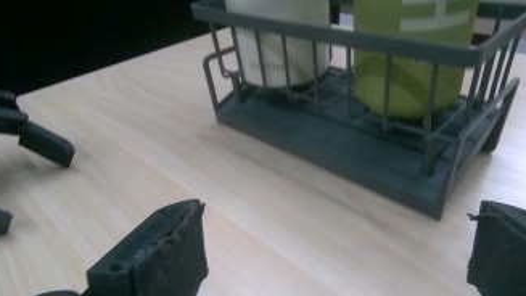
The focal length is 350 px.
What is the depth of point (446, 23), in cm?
18.2
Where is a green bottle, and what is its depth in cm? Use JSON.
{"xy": [436, 20], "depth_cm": 18.0}
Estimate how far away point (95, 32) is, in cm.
63.5
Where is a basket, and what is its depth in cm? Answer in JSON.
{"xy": [406, 156], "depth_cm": 23.9}
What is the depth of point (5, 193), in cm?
27.9
